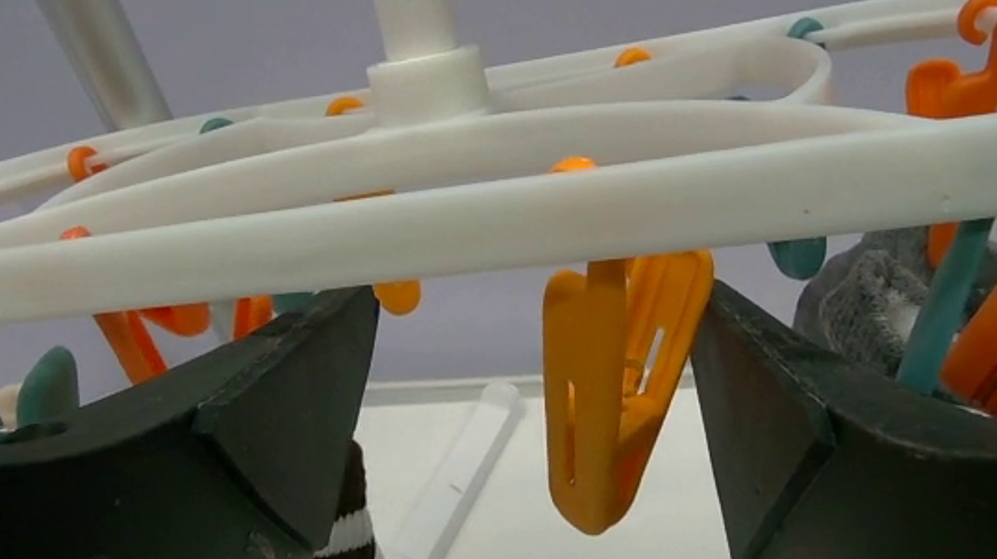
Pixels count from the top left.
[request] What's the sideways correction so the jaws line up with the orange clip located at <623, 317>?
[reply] right: 1.7cm
